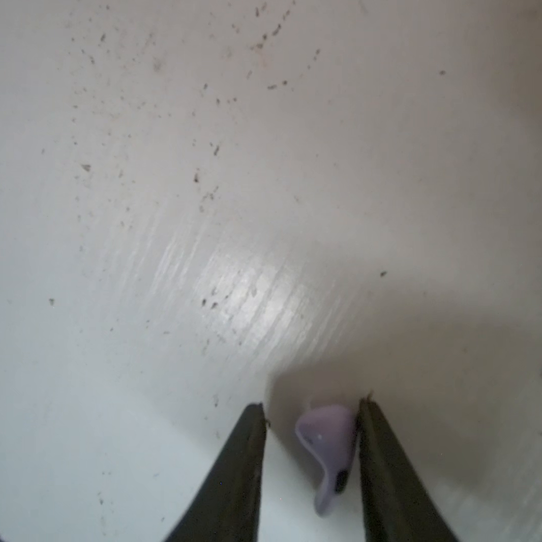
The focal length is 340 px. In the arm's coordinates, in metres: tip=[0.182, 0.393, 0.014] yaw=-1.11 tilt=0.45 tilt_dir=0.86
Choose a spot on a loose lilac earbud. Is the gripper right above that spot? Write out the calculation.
Loose lilac earbud: pixel (326, 444)
Where the gripper would land: (307, 422)
Offset right in the picture ≈ 0.006 m
Offset up in the picture ≈ -0.003 m
Picture right, in the arm's axes = (cos(yaw), sin(yaw)) = (cos(-1.11), sin(-1.11)) = (0.445, -0.896)
Picture up, in the arm's axes = (-sin(yaw), cos(yaw)) = (0.896, 0.445)
Move = offset right × picture right + offset up × picture up = 0.006 × (0.445, -0.896) + (-0.003) × (0.896, 0.445) = (0.000, -0.007) m
Target = tip + move = (0.182, 0.393) + (0.000, -0.007) = (0.182, 0.386) m
Length of the move = √(0.000² + (-0.007)²) = 0.007 m
Lined up (within 0.02 m)? 0.007 < 0.02, so yes
